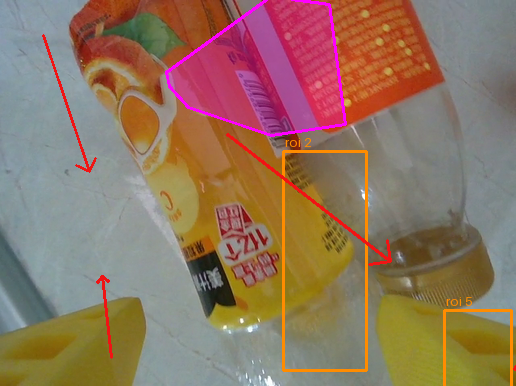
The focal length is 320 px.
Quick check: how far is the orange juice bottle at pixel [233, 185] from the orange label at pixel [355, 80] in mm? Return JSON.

{"value_mm": 48}

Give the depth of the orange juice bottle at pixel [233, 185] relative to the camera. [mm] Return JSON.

{"value_mm": 101}

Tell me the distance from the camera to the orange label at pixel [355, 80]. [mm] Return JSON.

{"value_mm": 94}

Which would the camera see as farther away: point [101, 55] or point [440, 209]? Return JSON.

{"value": "point [440, 209]"}

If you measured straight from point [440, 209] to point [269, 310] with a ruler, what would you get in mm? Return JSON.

{"value_mm": 100}

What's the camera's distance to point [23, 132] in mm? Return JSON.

{"value_mm": 177}

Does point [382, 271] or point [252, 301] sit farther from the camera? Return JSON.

{"value": "point [382, 271]"}

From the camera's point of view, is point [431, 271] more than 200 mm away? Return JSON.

{"value": false}

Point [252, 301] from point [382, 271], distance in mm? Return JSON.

{"value_mm": 56}

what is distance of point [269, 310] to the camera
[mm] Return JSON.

{"value_mm": 96}

